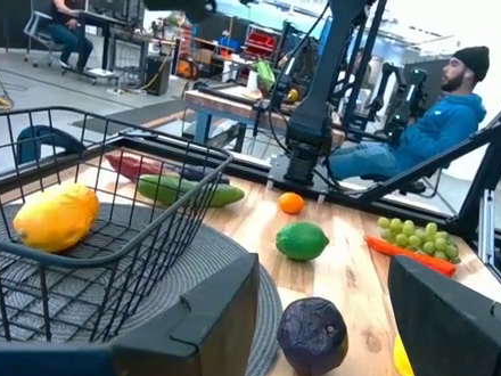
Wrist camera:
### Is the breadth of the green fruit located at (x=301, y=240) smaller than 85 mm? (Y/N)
Y

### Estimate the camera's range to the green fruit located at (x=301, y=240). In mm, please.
481

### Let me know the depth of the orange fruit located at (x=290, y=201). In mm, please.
647

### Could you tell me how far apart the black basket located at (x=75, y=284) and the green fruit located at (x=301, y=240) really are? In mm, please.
255

